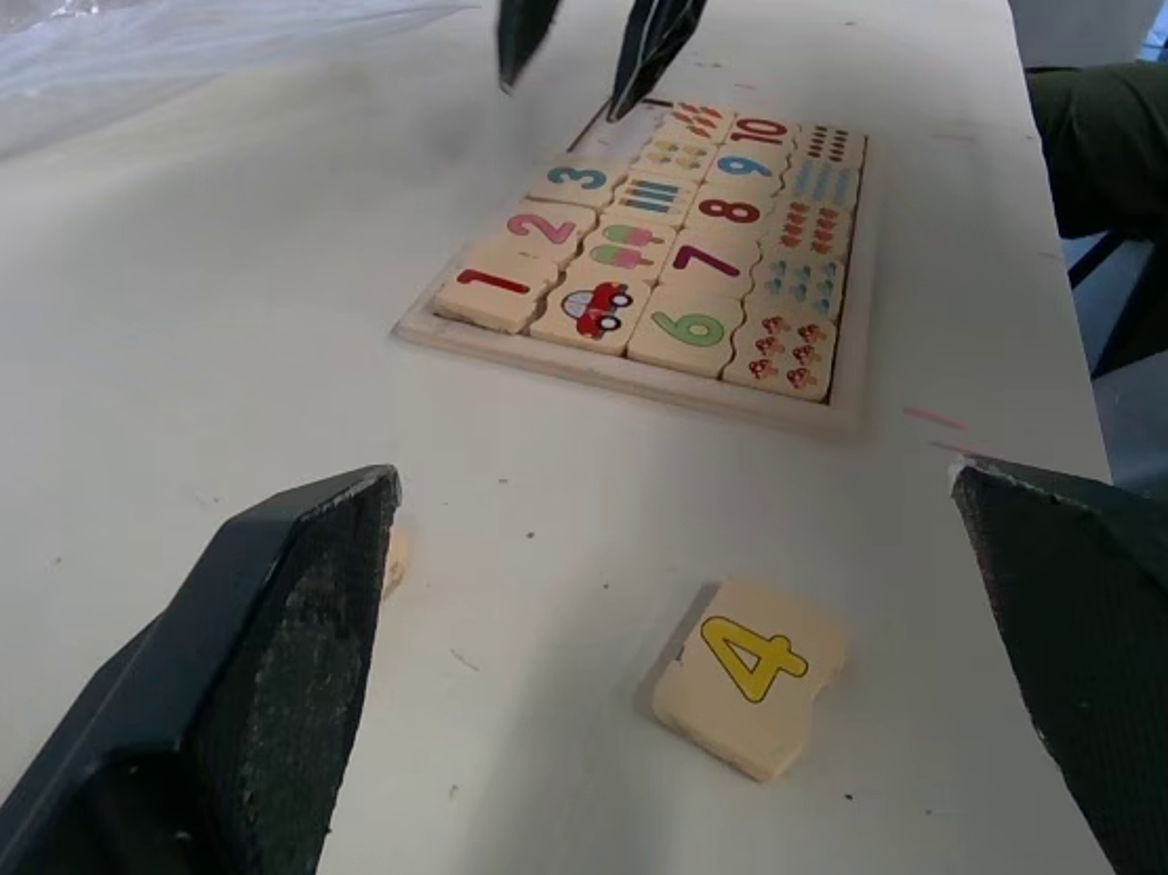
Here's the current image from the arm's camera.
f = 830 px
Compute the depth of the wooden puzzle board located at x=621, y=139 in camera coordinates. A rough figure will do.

Approximately 34 centimetres.

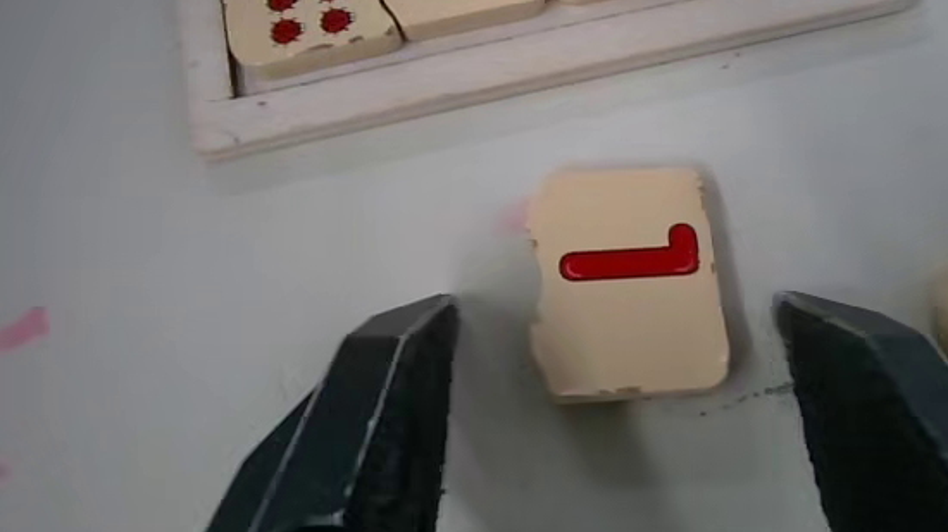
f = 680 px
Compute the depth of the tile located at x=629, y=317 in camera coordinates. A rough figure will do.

Approximately 10 centimetres.

